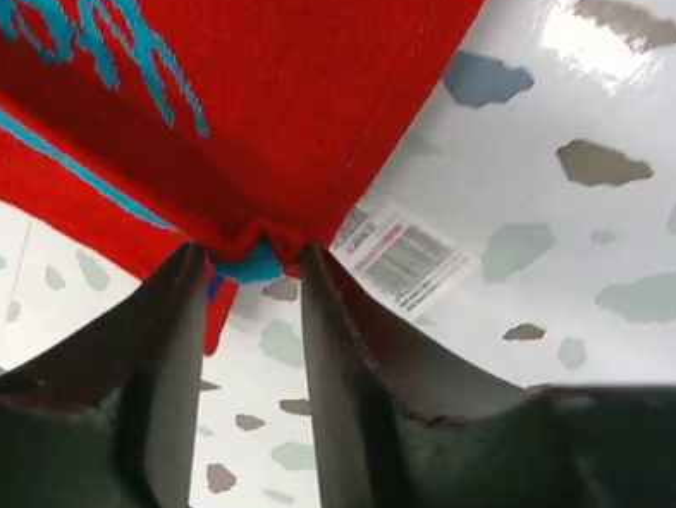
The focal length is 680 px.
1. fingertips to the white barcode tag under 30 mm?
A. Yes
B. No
B.
